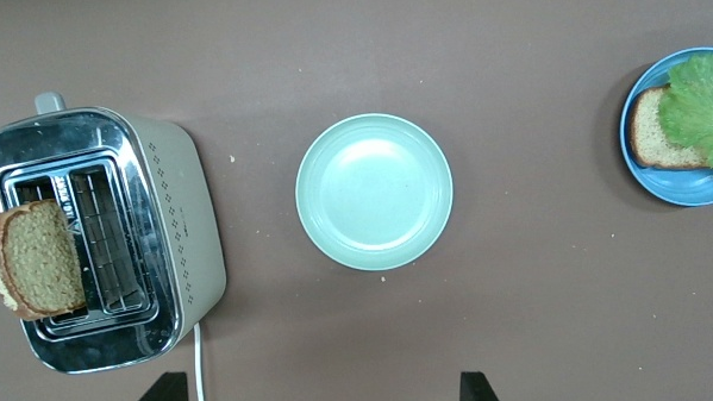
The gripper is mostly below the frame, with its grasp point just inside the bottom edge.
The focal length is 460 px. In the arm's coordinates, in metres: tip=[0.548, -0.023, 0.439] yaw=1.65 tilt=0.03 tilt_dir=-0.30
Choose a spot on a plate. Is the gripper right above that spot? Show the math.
Plate: pixel (373, 183)
Spot straight below the gripper: (351, 214)
Offset right in the image ≈ 0.027 m
Offset up in the image ≈ 0.039 m
Image right, in the arm's axes = (cos(yaw), sin(yaw)) = (cos(1.65), sin(1.65)) = (-0.079, 0.997)
Image up, in the arm's axes = (-sin(yaw), cos(yaw)) = (-0.997, -0.079)
Move = offset right · image right + offset up · image up = 0.027 · (-0.079, 0.997) + 0.039 · (-0.997, -0.079) = (-0.041, 0.024) m
Goal = tip + move = (0.548, -0.023) + (-0.041, 0.024) = (0.507, 0.001) m
Length of the move = √((-0.041)² + 0.024²) = 0.048 m
Lined up (within 0.02 m)? 0.048 ≥ 0.02, so no
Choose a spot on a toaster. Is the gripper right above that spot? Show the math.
Toaster: pixel (125, 177)
Spot straight below the gripper: (351, 214)
Offset right in the image ≈ -0.204 m
Offset up in the image ≈ 0.061 m
Image right, in the arm's axes = (cos(yaw), sin(yaw)) = (cos(1.65), sin(1.65)) = (-0.079, 0.997)
Image up, in the arm's axes = (-sin(yaw), cos(yaw)) = (-0.997, -0.079)
Move = offset right · image right + offset up · image up = -0.204 · (-0.079, 0.997) + 0.061 · (-0.997, -0.079) = (-0.045, -0.208) m
Goal = tip + move = (0.548, -0.023) + (-0.045, -0.208) = (0.503, -0.231) m
Length of the move = √((-0.045)² + (-0.208)²) = 0.213 m
Lined up (within 0.02 m)? 0.213 ≥ 0.02, so no
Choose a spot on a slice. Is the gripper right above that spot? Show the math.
Slice: pixel (30, 250)
Spot straight below the gripper: (351, 214)
Offset right in the image ≈ -0.281 m
Offset up in the image ≈ -0.001 m
Image right, in the arm's axes = (cos(yaw), sin(yaw)) = (cos(1.65), sin(1.65)) = (-0.079, 0.997)
Image up, in the arm's axes = (-sin(yaw), cos(yaw)) = (-0.997, -0.079)
Move = offset right · image right + offset up · image up = -0.281 · (-0.079, 0.997) + (-0.001) · (-0.997, -0.079) = (0.023, -0.280) m
Goal = tip + move = (0.548, -0.023) + (0.023, -0.280) = (0.571, -0.303) m
Length of the move = √(0.023² + (-0.280)²) = 0.281 m
Lined up (within 0.02 m)? 0.281 ≥ 0.02, so no
